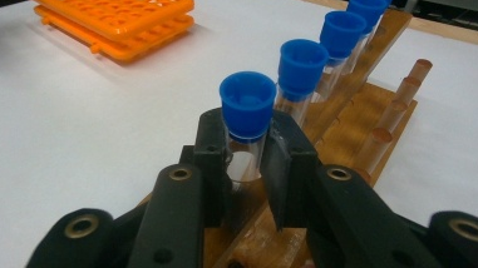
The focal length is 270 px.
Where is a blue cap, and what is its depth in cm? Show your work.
Pixel: (249, 127)
Endpoints: (247, 72), (247, 140)
Size in pixels = 140 - 72 = 68 px
True size: about 2.0 cm
Depth = focal length * true size / size in pixels = 270 * 2.0 / 68 = 7.9 cm
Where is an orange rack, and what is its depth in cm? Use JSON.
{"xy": [123, 15], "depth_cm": 31.8}
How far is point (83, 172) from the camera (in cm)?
21.4
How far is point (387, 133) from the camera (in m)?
0.134
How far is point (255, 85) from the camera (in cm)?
7.7
